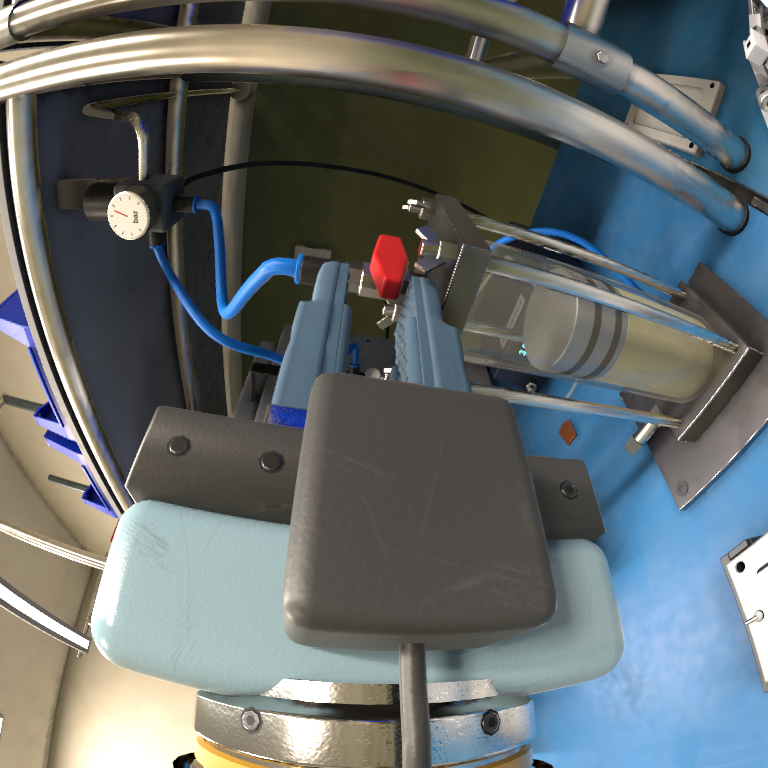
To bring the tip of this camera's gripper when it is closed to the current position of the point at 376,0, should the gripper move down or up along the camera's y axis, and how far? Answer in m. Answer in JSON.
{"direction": "up", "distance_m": 0.161}

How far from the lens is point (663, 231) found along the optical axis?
0.266 m

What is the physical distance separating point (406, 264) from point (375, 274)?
1.3 centimetres

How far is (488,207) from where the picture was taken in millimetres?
799

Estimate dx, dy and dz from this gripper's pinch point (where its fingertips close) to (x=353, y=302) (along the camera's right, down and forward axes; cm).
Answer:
(-7.1, -16.6, 80.6)

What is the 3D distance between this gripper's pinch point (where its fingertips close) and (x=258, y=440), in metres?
0.097

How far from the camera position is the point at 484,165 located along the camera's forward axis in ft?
2.414

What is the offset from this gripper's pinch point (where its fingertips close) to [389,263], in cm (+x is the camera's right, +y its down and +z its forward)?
(0.6, -1.3, -0.7)

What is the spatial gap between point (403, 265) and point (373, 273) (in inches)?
0.48

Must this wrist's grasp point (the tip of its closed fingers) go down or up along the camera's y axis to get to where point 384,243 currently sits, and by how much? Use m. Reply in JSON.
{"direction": "up", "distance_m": 0.027}

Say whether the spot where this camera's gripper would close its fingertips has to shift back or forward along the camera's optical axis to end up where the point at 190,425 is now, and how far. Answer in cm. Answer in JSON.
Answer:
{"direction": "back", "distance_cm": 8.5}

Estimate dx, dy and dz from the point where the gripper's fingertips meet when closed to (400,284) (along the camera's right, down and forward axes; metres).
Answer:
(0.010, -0.002, -0.015)

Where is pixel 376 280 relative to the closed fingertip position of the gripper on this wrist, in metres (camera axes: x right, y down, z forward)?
(0.001, -0.006, -0.007)

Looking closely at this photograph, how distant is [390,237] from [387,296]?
4.4 cm

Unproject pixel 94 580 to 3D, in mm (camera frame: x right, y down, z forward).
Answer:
(-2180, 1480, 2186)

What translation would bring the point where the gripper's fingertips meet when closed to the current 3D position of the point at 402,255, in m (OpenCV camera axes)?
(0.012, -0.019, 0.002)

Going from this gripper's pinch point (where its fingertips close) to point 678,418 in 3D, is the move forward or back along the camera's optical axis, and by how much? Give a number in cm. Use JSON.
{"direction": "forward", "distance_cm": 5.5}

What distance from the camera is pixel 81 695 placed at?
1525 mm

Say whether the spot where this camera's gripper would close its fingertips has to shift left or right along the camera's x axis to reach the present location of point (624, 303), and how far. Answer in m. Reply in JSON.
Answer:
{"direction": "right", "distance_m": 0.111}

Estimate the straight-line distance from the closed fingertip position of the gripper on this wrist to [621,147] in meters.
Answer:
0.163
